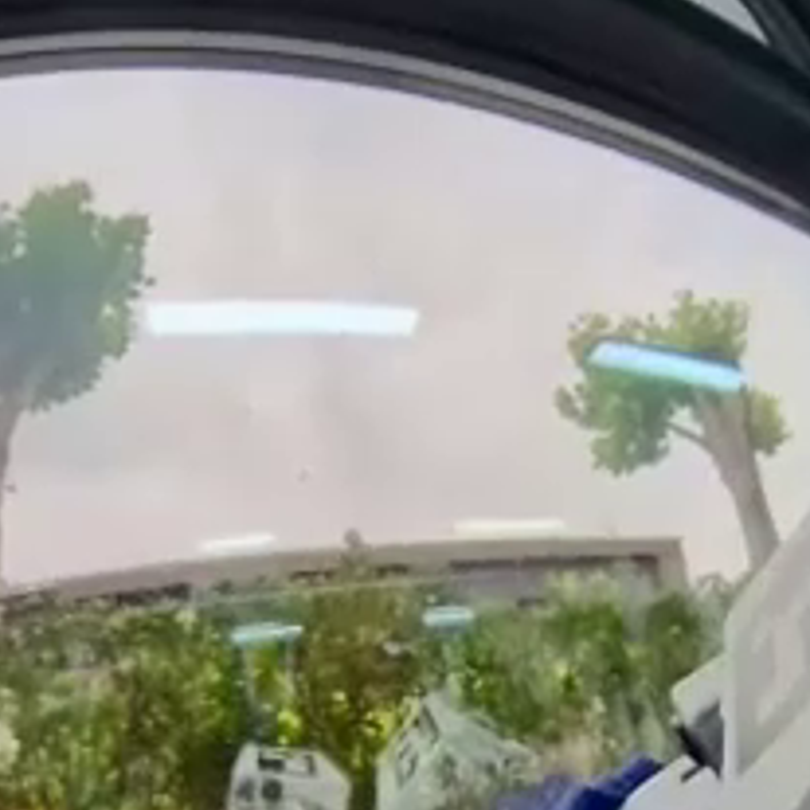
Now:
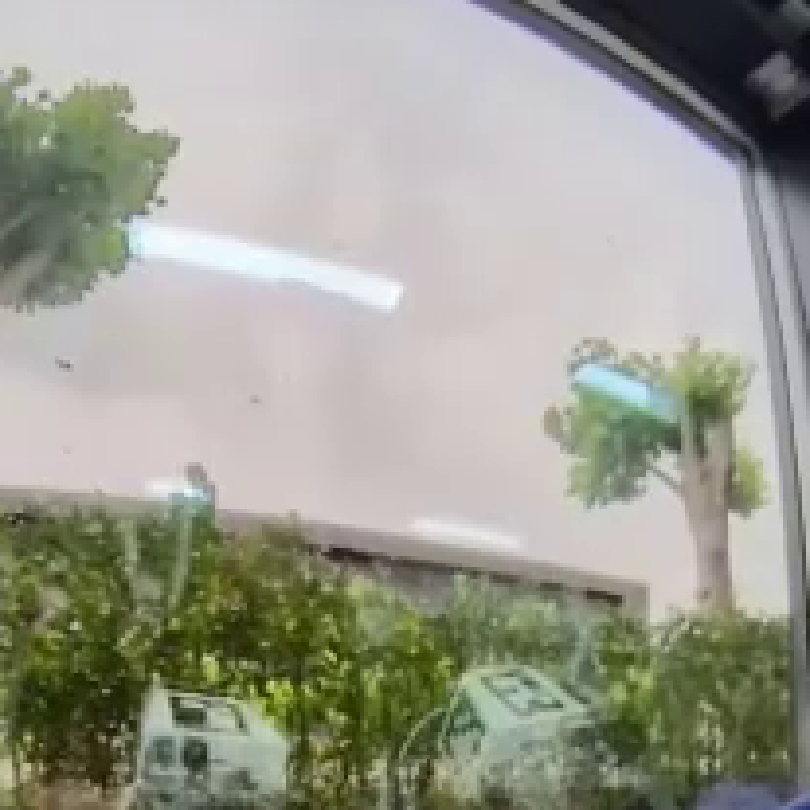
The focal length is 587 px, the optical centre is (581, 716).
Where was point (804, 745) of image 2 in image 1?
out of view
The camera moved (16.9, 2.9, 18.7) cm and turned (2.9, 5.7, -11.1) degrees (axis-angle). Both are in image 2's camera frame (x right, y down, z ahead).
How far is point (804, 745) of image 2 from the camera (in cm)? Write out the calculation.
In image 1: out of view, so can't triangulate
Depth by eye ≈ 36.0 cm
